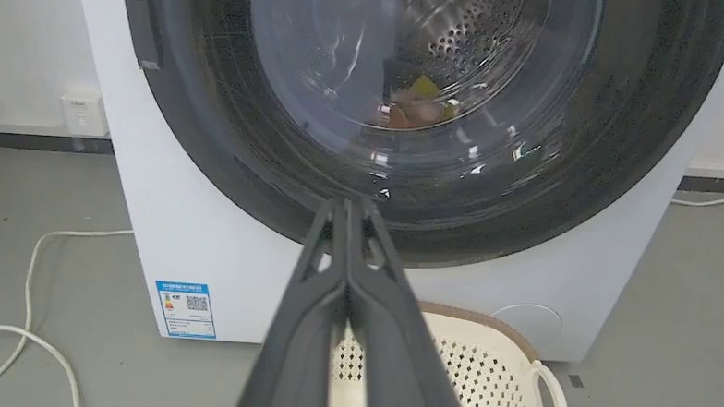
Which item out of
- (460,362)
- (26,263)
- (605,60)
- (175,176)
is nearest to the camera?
(605,60)

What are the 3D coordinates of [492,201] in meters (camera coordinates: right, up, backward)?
(0.131, 0.001, -0.459)

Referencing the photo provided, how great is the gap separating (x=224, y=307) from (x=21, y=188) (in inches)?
27.36

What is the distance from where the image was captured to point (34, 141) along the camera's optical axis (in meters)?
1.088

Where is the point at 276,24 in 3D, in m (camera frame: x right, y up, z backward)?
(-0.080, 0.168, -0.415)

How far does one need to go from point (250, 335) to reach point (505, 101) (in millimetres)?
454

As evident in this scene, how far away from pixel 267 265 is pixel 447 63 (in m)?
0.317

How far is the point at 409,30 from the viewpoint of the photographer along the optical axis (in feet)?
1.415

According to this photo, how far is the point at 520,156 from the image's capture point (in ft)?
1.511

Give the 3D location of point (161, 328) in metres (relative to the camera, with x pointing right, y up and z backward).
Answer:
(-0.282, -0.176, -0.631)

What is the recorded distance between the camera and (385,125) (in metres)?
0.487

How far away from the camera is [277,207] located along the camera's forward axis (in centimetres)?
46.1

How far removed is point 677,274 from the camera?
0.867 m

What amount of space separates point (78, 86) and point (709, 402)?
1.334 metres

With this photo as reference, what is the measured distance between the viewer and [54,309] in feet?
2.311

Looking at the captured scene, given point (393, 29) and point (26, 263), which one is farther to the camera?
point (26, 263)

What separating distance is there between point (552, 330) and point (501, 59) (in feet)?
1.239

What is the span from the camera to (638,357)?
2.328ft

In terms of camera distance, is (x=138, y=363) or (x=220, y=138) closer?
(x=220, y=138)

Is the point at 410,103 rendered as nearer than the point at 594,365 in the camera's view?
Yes

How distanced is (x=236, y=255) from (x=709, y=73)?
50.5 centimetres

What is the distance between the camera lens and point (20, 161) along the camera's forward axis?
104.9 centimetres

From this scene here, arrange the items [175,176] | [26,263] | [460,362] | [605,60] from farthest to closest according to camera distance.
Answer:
1. [26,263]
2. [460,362]
3. [175,176]
4. [605,60]
